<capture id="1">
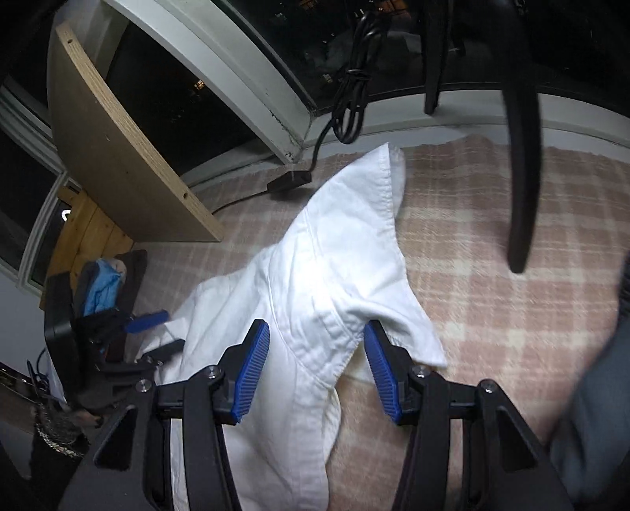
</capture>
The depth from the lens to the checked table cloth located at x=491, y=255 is 12.1 centimetres.
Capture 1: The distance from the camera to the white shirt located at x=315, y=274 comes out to 12.5 centimetres.
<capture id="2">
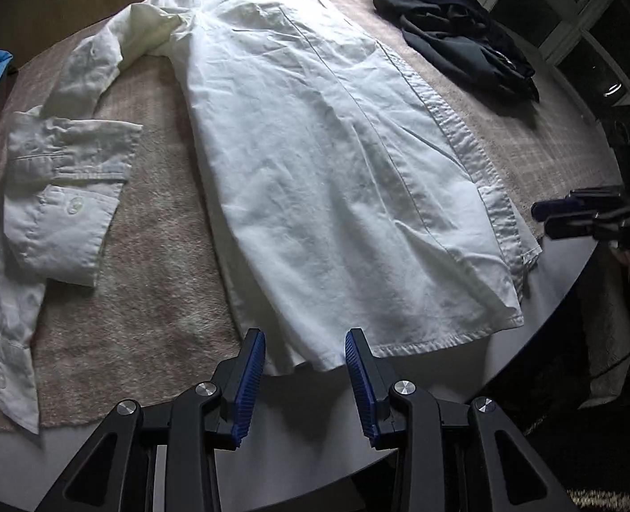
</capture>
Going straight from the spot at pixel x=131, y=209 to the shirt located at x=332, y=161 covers 12.5 centimetres.
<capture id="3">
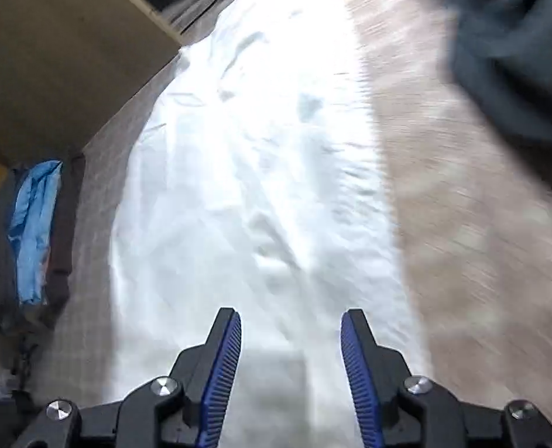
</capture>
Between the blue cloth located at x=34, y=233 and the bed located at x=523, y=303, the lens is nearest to the bed.
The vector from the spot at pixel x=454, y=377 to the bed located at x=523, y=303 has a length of 4.7 centimetres.
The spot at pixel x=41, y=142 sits 53.9 centimetres from the camera.
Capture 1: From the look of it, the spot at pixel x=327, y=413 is 12.4 centimetres from the camera.
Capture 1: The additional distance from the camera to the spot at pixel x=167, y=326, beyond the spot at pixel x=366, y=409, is 10.9 centimetres.
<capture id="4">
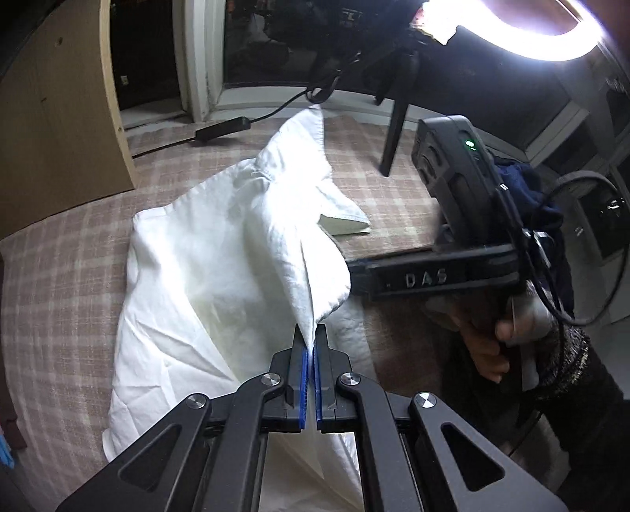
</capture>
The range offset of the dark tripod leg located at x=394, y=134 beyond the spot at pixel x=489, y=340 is 10.7 centimetres.
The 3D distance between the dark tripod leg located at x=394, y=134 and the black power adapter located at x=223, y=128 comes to 20.9 centimetres.
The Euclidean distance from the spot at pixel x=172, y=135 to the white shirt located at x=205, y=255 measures 22.0 centimetres.
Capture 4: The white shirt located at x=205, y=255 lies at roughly 18.0 centimetres from the camera.
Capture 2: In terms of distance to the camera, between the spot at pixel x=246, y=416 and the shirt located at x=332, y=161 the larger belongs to the shirt located at x=332, y=161.
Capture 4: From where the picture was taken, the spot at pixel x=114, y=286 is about 18.3 centimetres away.
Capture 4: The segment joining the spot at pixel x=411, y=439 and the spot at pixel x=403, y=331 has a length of 17.6 centimetres.
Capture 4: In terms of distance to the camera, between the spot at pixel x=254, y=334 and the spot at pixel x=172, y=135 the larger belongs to the spot at pixel x=172, y=135.
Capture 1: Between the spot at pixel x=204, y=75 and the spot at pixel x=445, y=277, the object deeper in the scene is the spot at pixel x=204, y=75.
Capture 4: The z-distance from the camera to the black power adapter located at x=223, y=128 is 25.5 centimetres.
